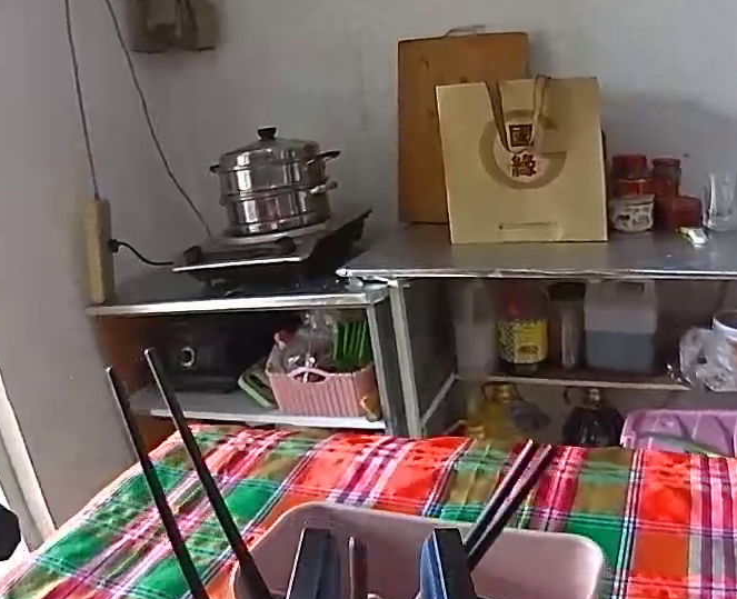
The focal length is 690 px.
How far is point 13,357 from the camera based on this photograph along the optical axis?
4.349 feet

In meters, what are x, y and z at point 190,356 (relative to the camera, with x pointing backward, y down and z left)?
(-1.586, 0.130, 0.422)

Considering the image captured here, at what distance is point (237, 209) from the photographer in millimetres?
1478

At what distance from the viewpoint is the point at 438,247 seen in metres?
1.37

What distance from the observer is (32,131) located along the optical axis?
1.34m

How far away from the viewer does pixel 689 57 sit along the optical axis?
1324 mm

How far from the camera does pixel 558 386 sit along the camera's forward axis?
155.7cm

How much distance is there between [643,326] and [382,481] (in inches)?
39.66

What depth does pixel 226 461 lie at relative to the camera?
64.7 centimetres

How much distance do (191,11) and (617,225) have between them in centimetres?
120.0

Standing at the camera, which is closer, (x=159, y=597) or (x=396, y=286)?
(x=159, y=597)

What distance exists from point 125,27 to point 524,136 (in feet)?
3.40

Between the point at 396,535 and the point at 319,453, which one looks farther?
the point at 319,453

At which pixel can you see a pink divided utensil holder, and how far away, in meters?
(557, 578), 0.264 meters

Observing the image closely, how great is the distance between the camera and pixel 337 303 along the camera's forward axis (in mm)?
1243

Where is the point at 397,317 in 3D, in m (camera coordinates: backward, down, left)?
(-1.272, 0.033, -0.054)

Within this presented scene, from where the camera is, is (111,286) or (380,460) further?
(111,286)

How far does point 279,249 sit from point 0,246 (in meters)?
0.60
